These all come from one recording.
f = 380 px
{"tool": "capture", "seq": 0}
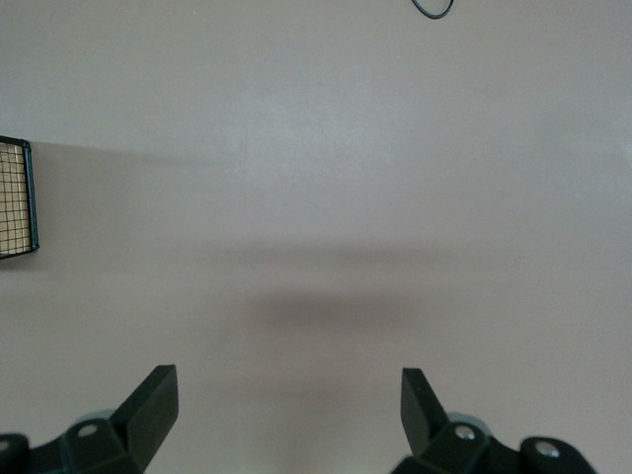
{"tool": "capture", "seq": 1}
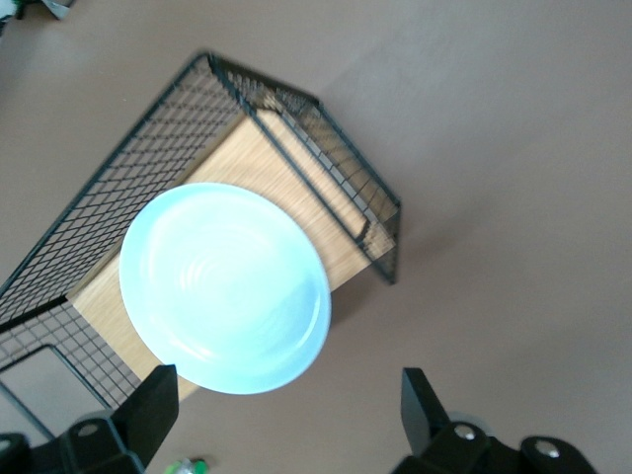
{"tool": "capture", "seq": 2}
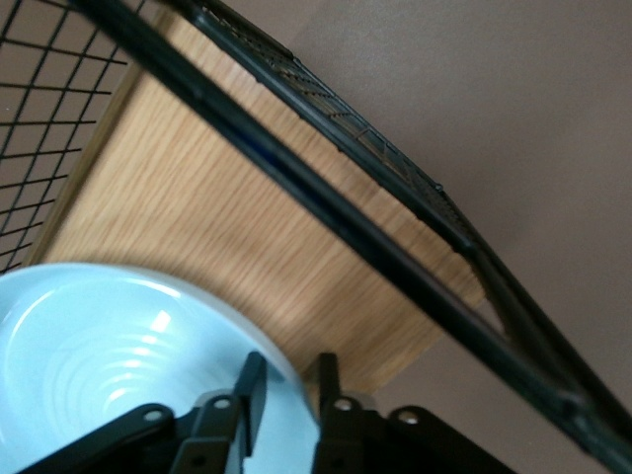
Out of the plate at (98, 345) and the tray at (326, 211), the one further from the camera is the plate.
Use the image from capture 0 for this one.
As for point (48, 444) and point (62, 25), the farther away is point (62, 25).
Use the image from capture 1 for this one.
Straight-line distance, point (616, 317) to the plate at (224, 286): 17 inches.
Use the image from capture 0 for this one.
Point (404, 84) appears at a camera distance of 21 inches.
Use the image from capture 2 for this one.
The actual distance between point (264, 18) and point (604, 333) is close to 14 inches.
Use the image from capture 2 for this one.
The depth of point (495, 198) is 11 inches.
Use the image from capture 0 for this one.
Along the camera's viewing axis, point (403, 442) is 24 inches out.
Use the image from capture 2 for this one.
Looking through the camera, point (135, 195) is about 6 inches away.
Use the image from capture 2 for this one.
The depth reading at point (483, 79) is 10 inches.
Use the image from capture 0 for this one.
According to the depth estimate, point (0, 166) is 20 inches from the camera.
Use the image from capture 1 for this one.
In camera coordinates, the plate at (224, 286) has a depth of 12 inches.
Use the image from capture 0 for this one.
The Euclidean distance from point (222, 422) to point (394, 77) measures 23 inches.
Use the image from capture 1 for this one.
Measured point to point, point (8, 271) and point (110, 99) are 14 inches apart.
